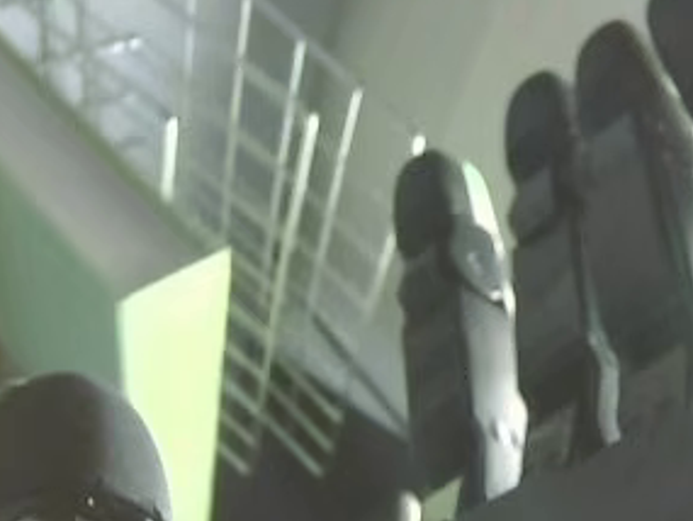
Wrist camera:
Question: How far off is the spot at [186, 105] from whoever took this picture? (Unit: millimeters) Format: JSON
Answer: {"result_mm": 407}

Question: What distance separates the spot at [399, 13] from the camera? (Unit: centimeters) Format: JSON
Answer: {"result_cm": 45}

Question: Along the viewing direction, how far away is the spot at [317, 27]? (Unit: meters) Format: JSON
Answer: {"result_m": 0.46}

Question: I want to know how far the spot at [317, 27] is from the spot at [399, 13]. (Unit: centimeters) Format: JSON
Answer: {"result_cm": 5}

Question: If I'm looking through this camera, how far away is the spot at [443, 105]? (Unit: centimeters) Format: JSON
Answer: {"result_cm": 46}

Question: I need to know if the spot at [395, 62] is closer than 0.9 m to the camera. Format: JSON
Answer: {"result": true}

